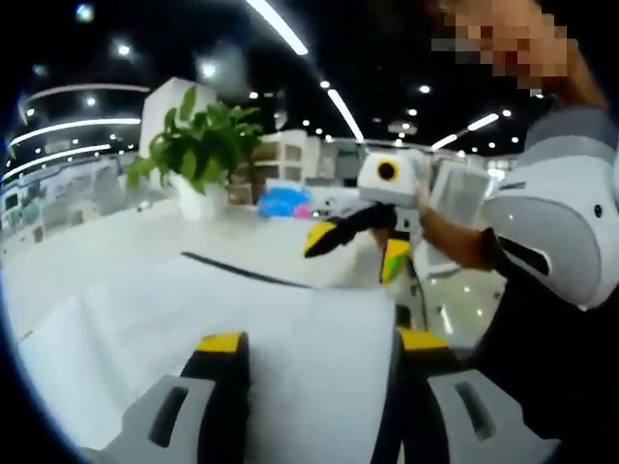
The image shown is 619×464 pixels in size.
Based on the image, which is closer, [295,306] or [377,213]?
[295,306]

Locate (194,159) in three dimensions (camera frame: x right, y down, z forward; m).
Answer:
(-0.274, -0.173, 0.378)

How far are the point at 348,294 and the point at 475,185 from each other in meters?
0.85

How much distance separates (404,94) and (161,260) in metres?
4.31

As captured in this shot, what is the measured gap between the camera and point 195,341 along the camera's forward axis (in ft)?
0.40

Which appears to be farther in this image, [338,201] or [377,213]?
[338,201]

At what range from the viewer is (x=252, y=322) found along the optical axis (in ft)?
0.51

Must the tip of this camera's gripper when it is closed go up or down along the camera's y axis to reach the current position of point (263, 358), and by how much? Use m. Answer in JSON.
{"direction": "down", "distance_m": 0.032}

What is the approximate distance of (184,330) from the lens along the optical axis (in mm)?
131

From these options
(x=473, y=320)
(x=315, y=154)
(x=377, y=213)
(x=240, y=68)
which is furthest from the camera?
(x=315, y=154)

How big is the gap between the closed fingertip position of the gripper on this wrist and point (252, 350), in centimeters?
5.2

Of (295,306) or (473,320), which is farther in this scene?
(473,320)

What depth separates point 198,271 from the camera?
0.752ft

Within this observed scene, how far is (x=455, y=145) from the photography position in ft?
13.57

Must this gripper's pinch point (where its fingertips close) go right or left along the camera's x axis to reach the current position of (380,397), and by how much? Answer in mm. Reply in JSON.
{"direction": "right", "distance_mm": 40}

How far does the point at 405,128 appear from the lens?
4.22 meters

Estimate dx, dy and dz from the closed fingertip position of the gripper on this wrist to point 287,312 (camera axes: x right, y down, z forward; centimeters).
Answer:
(-2.3, 1.6, 4.7)

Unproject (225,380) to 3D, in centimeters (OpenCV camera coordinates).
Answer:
(-3.7, 5.8, 6.3)

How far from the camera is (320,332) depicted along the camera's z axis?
14.9 centimetres

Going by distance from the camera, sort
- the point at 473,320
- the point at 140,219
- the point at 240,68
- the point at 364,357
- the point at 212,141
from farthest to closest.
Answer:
the point at 240,68 → the point at 473,320 → the point at 140,219 → the point at 212,141 → the point at 364,357

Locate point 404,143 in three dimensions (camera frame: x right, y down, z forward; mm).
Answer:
(2304, -2472, 4676)

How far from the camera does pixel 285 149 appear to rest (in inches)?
22.41

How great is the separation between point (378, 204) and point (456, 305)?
5.043 feet

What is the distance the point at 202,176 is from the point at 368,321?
1.466 feet

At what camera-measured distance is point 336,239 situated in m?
0.23

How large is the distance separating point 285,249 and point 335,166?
520.6 cm

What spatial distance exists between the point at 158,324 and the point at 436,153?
5.85 meters
